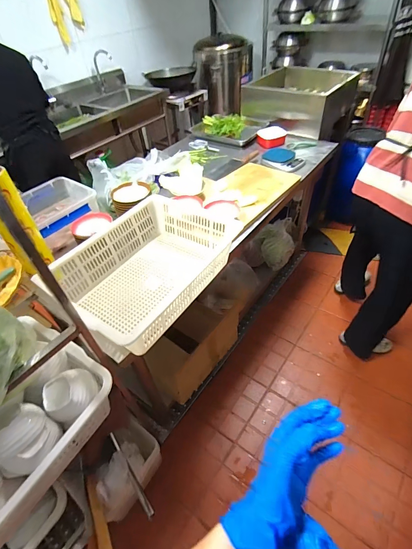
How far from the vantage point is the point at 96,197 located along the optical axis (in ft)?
3.57

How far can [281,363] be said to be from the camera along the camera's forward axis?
4.790 feet

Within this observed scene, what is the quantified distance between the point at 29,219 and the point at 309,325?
4.466 ft

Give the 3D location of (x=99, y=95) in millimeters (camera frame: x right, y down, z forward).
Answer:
(-848, -1431, 2377)

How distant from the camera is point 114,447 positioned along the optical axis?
103.0cm

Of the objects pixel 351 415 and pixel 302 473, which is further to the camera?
pixel 351 415

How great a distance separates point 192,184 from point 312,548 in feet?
3.56

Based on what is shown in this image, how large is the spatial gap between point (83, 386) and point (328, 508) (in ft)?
3.14

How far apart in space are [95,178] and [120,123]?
1.30 metres

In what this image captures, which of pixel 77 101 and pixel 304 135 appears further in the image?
pixel 77 101

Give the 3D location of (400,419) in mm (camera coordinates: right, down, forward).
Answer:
(803, 600, 1232)

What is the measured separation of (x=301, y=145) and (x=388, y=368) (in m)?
1.09

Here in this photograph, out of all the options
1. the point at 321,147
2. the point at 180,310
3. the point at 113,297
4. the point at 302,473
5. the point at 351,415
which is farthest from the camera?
the point at 321,147

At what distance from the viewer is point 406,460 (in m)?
1.15

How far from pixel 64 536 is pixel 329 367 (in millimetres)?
1235

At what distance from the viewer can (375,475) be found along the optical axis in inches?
42.27

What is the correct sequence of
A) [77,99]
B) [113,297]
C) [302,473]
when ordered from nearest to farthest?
[302,473]
[113,297]
[77,99]

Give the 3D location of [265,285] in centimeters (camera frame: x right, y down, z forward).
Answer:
(33.3, 6.4, 167.2)

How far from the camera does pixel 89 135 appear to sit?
2.10m

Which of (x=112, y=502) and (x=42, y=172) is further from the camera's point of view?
(x=42, y=172)

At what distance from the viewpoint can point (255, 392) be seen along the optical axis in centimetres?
136.5

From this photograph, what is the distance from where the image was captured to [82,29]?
212.2 centimetres

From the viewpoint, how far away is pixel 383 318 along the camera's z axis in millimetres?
1168
